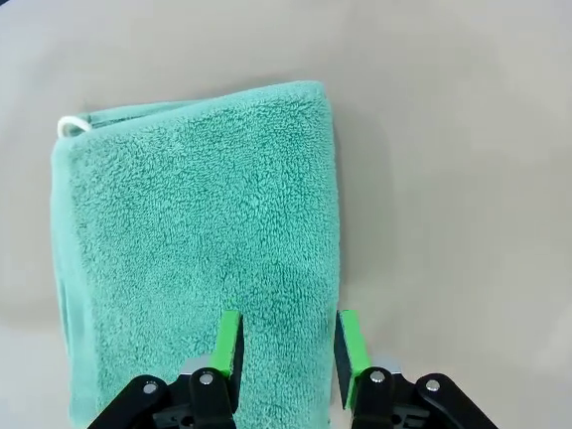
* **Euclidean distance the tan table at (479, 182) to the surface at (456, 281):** 2.2 in
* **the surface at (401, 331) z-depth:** 7.5 in
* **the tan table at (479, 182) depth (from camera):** 7.0 in
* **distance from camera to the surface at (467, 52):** 6.7 in
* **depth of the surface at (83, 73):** 7.6 in
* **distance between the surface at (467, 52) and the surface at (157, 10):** 7.2 in
